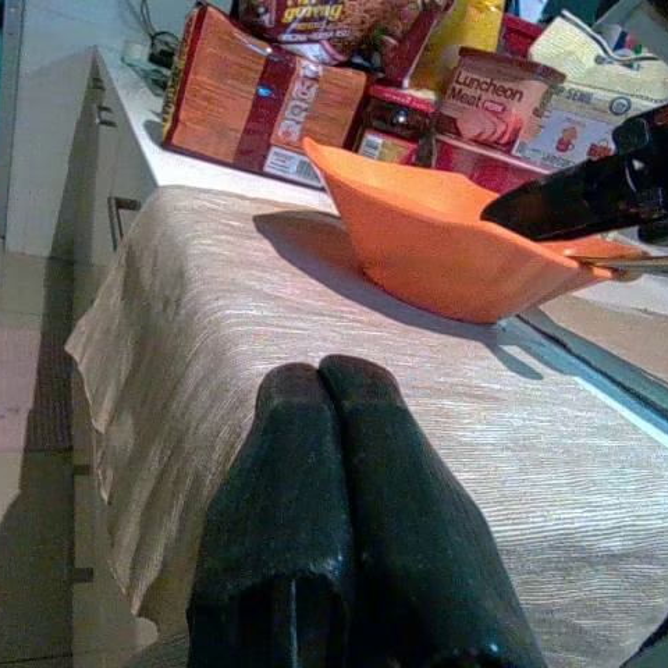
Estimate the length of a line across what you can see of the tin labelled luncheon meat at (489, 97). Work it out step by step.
True span ≈ 8.9 cm
Opposite edges: (449, 85), (542, 114)
Span in pixels = √((542 - 449)² + (114 - 85)²) = 97 px
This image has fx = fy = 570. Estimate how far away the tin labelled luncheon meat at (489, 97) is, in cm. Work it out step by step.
Distance from the camera = focal length · true span / span in pixels = 570 · 8.9 / 97 = 52.3 cm
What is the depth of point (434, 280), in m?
0.28
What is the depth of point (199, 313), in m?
0.24
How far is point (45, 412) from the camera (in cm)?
116.7
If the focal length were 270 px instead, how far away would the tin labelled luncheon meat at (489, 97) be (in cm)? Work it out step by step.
Distance from the camera = focal length · true span / span in pixels = 270 · 8.9 / 97 = 24.8 cm
